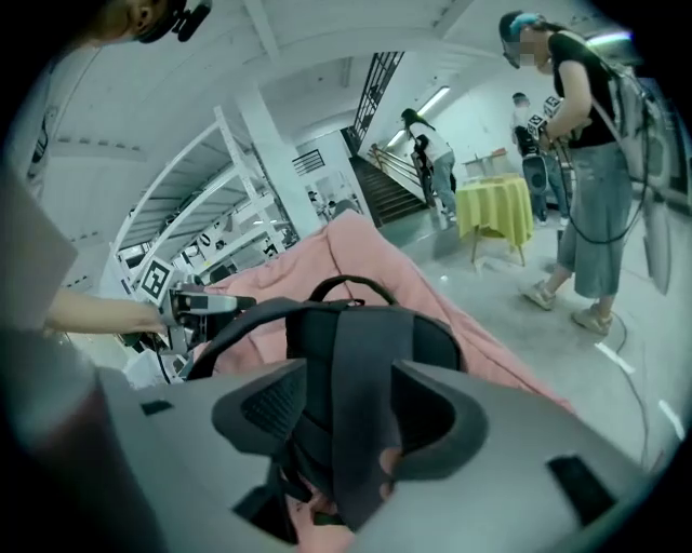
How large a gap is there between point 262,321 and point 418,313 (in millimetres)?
205

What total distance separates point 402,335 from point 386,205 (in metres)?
4.008

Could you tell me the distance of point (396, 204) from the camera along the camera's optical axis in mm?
3565

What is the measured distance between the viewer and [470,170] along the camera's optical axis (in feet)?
8.121

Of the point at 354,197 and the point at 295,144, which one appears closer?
the point at 354,197

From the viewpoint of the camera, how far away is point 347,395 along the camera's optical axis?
0.474ft

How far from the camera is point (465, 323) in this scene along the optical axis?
266 millimetres

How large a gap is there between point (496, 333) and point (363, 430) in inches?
43.55

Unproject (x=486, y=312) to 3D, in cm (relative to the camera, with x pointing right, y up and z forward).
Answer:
(95.3, -22.1, 92.3)

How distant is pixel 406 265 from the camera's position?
1.252ft

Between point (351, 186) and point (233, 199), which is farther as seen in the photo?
point (351, 186)

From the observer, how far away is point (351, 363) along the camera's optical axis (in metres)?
0.154

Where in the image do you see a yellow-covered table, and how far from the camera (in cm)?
[492,211], 88.5 cm

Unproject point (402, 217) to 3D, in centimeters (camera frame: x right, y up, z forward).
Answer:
(121.6, 140.6, 339.7)

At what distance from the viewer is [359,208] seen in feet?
10.652

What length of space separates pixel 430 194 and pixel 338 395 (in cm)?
402.0

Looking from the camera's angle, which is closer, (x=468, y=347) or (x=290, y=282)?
(x=468, y=347)

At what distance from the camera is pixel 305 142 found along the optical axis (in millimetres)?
5928
